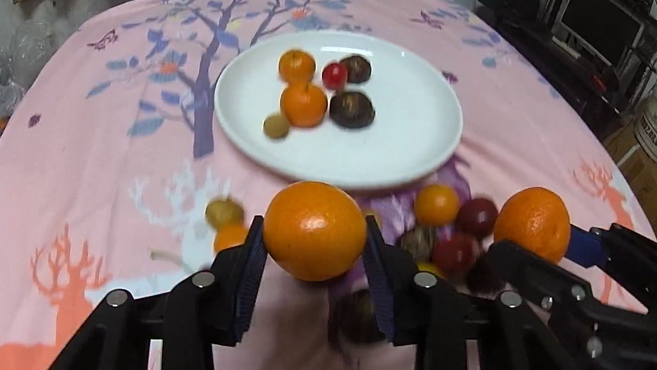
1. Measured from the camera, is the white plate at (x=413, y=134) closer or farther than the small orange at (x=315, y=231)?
farther
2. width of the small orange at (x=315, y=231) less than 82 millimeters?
yes
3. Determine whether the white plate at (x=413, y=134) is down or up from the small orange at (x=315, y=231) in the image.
up
